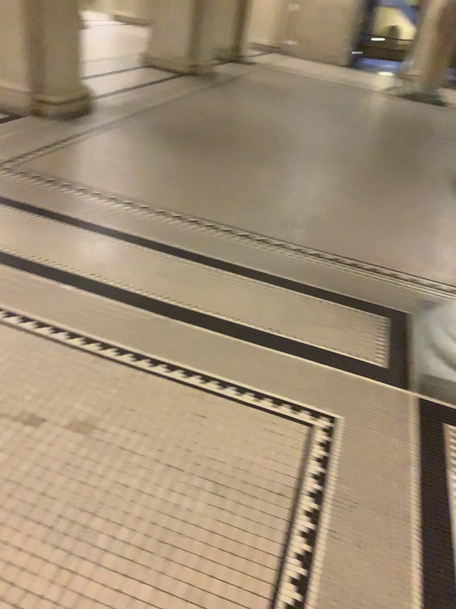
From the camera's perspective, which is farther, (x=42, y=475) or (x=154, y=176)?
(x=154, y=176)

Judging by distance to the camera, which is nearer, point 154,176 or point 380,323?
point 380,323

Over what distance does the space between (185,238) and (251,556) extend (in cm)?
214

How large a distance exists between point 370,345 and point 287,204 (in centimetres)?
182

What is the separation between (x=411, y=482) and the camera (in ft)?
6.00

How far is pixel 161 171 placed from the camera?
4254 millimetres

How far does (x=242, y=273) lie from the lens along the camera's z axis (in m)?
2.97

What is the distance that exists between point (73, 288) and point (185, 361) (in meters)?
0.78

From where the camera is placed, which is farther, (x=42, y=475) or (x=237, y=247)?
(x=237, y=247)

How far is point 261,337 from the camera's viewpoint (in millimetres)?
2441

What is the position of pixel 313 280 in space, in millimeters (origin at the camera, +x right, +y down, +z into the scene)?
(518, -103, 3031)

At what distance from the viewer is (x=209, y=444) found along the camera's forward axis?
72.6 inches

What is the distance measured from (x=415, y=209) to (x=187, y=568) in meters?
3.90

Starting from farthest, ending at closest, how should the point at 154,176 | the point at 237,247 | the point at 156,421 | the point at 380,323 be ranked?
1. the point at 154,176
2. the point at 237,247
3. the point at 380,323
4. the point at 156,421

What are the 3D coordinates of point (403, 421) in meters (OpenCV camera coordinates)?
(0.74, 0.51, 2.11)

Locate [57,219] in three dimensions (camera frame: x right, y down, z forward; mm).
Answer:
(-1090, -506, 3236)

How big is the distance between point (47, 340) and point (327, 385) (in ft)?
4.07

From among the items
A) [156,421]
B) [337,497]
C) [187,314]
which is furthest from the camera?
[187,314]

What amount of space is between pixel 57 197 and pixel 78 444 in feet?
7.37

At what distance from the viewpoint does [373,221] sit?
407 cm

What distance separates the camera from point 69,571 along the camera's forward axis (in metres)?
1.38

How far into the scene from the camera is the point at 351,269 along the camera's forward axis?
3.25 metres

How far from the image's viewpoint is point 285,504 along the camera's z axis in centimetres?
167
